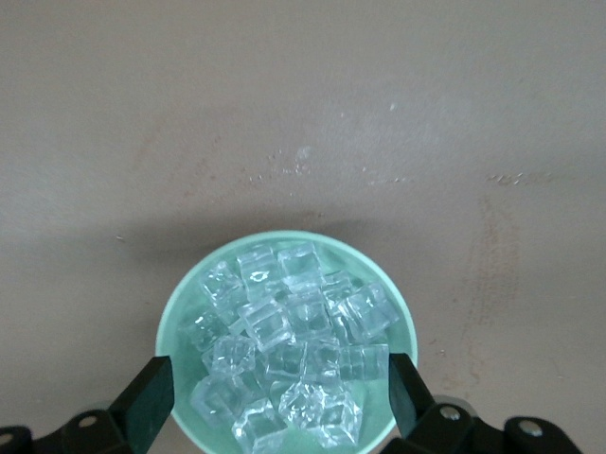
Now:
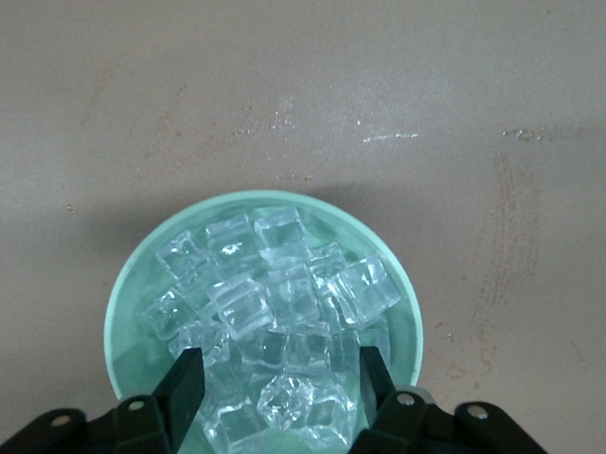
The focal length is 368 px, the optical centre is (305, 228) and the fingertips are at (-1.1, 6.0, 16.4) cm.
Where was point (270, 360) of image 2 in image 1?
[289, 370]
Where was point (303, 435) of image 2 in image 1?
[316, 434]
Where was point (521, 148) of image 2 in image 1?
[501, 191]
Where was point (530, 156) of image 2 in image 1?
[509, 198]
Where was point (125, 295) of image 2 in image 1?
[173, 314]
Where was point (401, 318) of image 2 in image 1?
[399, 335]
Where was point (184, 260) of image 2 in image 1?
[220, 285]
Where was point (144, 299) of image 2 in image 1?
[186, 317]
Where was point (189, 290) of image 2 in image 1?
[224, 310]
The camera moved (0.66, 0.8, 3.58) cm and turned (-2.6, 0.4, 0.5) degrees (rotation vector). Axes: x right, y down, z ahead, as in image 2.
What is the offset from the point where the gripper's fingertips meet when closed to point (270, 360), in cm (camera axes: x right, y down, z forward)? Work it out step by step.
Same point in image 1: (289, 370)
Lens distortion: small
Without the rotation = (289, 370) rotated by (2.6, -0.4, -0.5) degrees = (288, 351)
Disparity in x = 288 - 270 = 18 px
Pixels from centre = 288 - 305 = -17 px
Depth = (focal length * move right - pixels from centre * move ahead) / disparity = (368 * 0.66 - (-17) * 3.58) / 18 = (242.88 - (-60.86)) / 18 = 303.74 / 18 = 16.9 cm
Right of the camera = (x - centre x) * depth / focal length = (270 - 305) * 16.9 / 368 = -1.6 cm
Down from the camera = (y - centre y) * depth / focal length = (360 - 228) * 16.9 / 368 = 6.1 cm
Offset = (right, down, depth) - fingertips = (-1.6, 6.1, 16.9) - (-1.1, 6.0, 16.4) = (-0.5, 0.1, 0.5) cm
Between the fingers? maybe
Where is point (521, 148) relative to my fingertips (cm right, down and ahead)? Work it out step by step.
Same point in image 1: (501, 191)
Lens distortion: small
Without the rotation = (501, 191) rotated by (2.6, -0.4, -0.5) degrees = (498, 173)
Disparity in y = 173 - 148 = 25 px
Pixels from centre = 173 - 228 = -55 px
Depth = (focal length * move down - pixels from centre * move ahead) / disparity = (368 * 0.8 - (-55) * 3.58) / 25 = (294.4 - (-196.9)) / 25 = 491.3 / 25 = 19.7 cm
Right of the camera: about 11.8 cm
Down from the camera: about -4.3 cm
Offset = (right, down, depth) - fingertips = (11.8, -4.3, 19.7) - (-1.1, 6.0, 16.4) = (12.9, -10.3, 3.3) cm
Between the fingers? no
